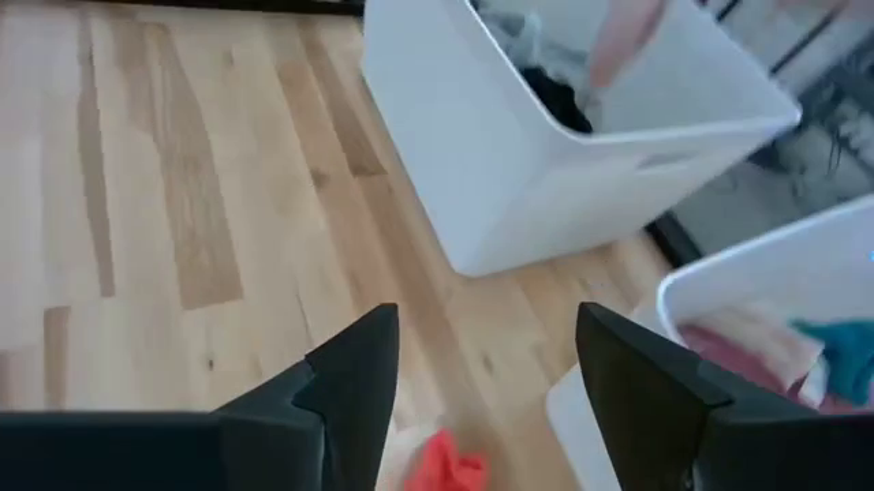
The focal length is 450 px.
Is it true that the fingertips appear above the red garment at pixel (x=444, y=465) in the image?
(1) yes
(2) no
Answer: 1
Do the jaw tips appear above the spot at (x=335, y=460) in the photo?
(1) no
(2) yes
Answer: 2
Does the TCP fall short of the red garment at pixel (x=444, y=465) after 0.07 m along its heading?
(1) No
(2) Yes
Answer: 2
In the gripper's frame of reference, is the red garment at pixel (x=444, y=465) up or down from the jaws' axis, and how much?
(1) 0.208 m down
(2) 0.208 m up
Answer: 1
